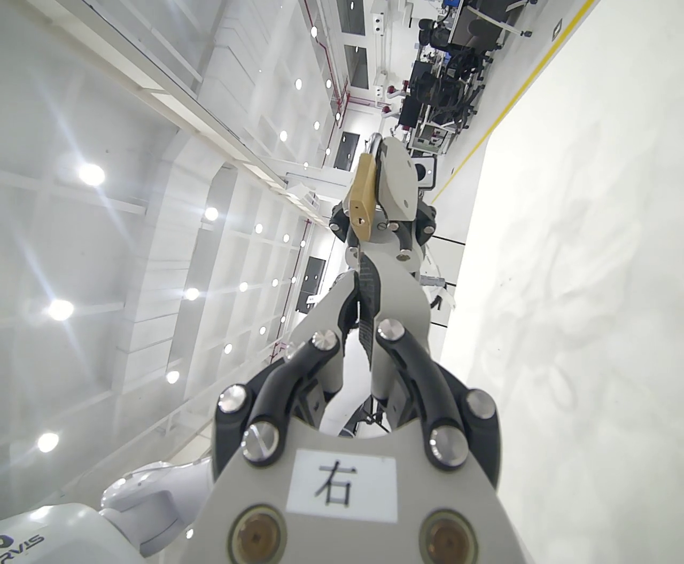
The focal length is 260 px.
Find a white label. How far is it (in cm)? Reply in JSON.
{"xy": [331, 484], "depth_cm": 5.1}
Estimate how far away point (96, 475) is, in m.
2.846
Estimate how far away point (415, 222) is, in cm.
20.2
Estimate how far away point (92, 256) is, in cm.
259.5
